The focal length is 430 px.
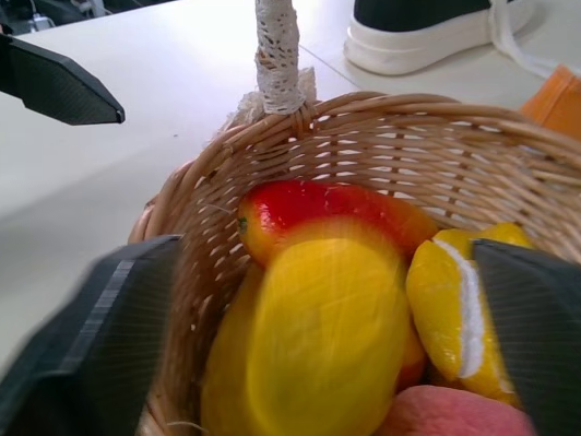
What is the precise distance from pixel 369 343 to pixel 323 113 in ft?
0.374

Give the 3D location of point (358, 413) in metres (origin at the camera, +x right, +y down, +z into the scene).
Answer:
(0.021, 0.059, 0.128)

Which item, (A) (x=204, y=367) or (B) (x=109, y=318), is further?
(A) (x=204, y=367)

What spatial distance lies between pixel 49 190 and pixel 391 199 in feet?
0.808

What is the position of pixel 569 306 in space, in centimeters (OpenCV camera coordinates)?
(4.4, 1.4, 6.9)

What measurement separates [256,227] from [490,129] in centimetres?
11.7

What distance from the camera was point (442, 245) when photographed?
20.6cm

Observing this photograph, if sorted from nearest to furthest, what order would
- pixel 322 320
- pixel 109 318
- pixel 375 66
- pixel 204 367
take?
pixel 109 318
pixel 322 320
pixel 204 367
pixel 375 66

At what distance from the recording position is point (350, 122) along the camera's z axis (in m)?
0.209

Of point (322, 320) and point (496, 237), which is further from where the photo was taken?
point (496, 237)

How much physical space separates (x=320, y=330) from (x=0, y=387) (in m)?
0.089

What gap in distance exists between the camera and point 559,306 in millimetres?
70

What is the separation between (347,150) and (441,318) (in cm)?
9.2

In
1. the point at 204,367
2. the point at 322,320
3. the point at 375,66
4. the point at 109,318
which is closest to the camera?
the point at 109,318

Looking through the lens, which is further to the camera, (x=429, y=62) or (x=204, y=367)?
(x=429, y=62)

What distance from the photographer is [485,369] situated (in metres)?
0.158

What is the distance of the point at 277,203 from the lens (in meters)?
0.196

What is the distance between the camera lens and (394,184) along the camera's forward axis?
23.2 cm

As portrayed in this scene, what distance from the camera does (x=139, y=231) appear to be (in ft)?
0.507

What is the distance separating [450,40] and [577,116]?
0.590ft

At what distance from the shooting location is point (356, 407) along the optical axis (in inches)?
5.02

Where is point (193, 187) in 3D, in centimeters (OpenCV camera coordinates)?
(-3.9, -1.2, 17.6)

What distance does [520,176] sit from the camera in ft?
0.660
